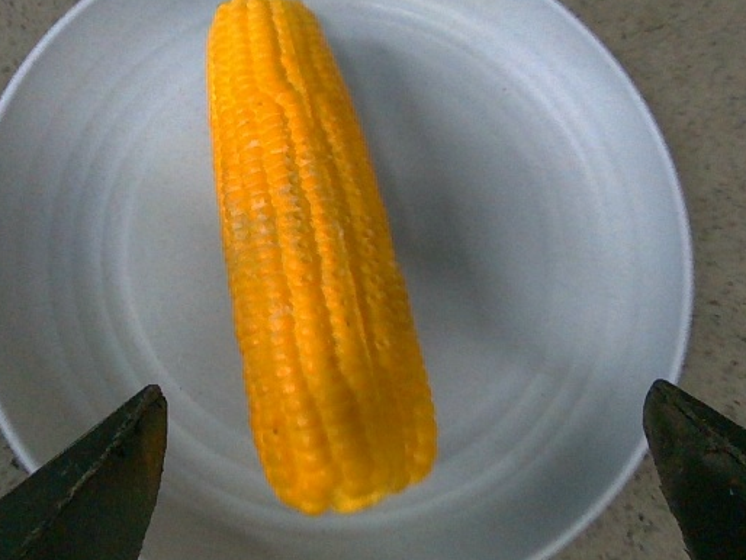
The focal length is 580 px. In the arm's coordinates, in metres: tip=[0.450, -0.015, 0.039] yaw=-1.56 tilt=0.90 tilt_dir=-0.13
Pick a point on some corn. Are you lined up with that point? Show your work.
Corn: at (334, 375)
Spot straight below the gripper: (355, 424)
Gap right in the image ≈ -0.005 m
Gap up in the image ≈ 0.012 m
Image right, in the arm's axes = (cos(yaw), sin(yaw)) = (cos(-1.56), sin(-1.56)) = (0.011, -1.000)
Image up, in the arm's axes = (-sin(yaw), cos(yaw)) = (1.000, 0.011)
Move = gap right × image right + gap up × image up = -0.005 × (0.011, -1.000) + 0.012 × (1.000, 0.011) = (0.012, 0.005) m
Target = tip + move = (0.450, -0.015) + (0.012, 0.005) = (0.462, -0.010) m
Distance to move = √(0.012² + 0.005²) = 0.013 m
Lined up (within 0.02 m)? 0.013 < 0.02, so yes
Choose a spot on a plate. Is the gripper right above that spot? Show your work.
Plate: at (531, 190)
Spot straight below the gripper: (355, 424)
Gap right in the image ≈ 0.071 m
Gap up in the image ≈ 0.089 m
Image right, in the arm's axes = (cos(yaw), sin(yaw)) = (cos(-1.56), sin(-1.56)) = (0.011, -1.000)
Image up, in the arm's axes = (-sin(yaw), cos(yaw)) = (1.000, 0.011)
Move = gap right × image right + gap up × image up = 0.071 × (0.011, -1.000) + 0.089 × (1.000, 0.011) = (0.090, -0.070) m
Target = tip + move = (0.450, -0.015) + (0.090, -0.070) = (0.540, -0.085) m
Distance to move = √(0.090² + (-0.070)²) = 0.114 m
Lined up (within 0.02 m)? 0.114 ≥ 0.02, so no
